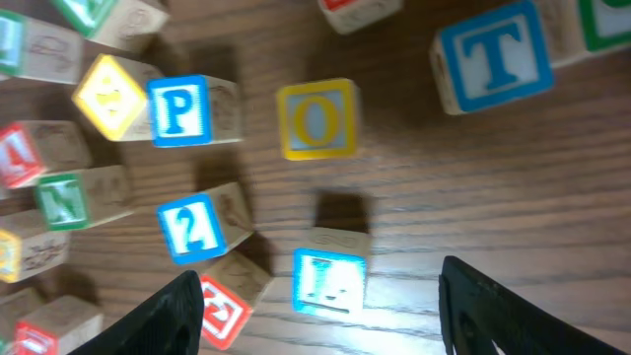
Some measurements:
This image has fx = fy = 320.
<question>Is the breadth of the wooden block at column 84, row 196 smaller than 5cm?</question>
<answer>yes</answer>
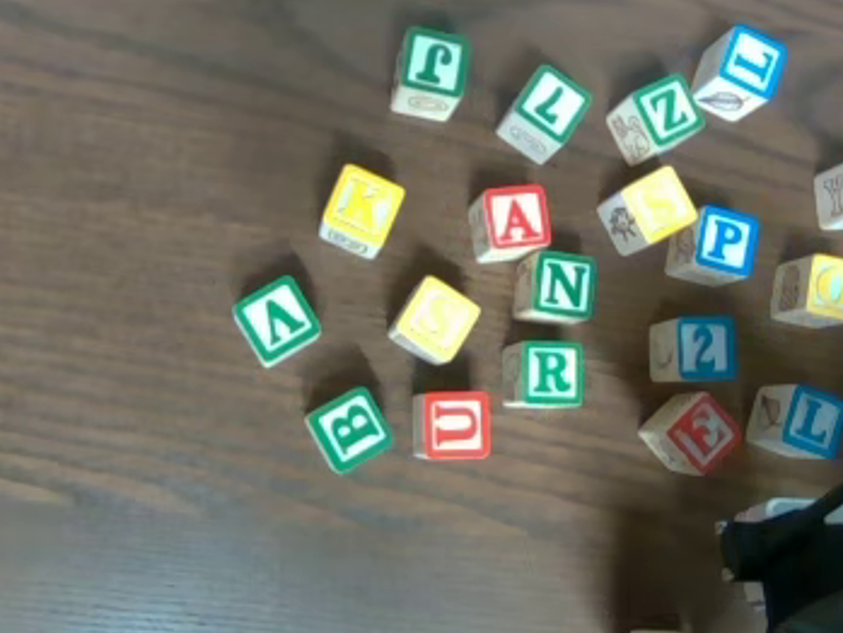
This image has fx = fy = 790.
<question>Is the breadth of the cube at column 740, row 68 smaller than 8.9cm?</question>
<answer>yes</answer>
